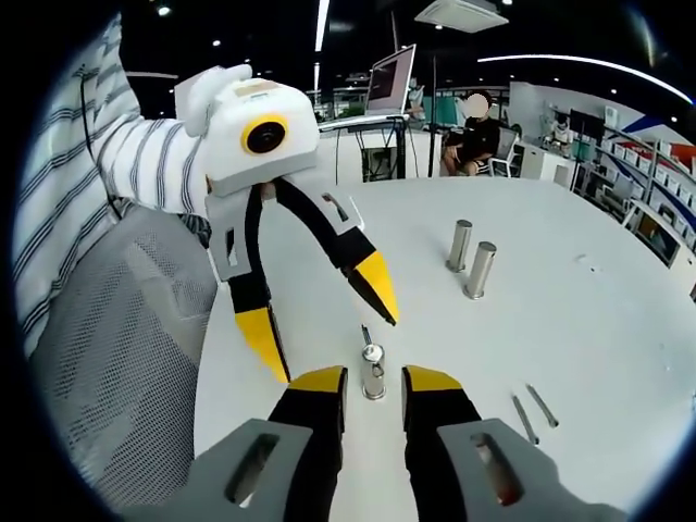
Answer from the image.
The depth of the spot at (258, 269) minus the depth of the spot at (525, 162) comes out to -91.1 inches.
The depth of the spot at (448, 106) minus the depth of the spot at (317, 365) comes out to 47.4 inches.
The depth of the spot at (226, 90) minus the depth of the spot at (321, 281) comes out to -7.5 inches.
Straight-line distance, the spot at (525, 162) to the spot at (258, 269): 143.2 inches.
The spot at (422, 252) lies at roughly 12.3 inches from the camera.
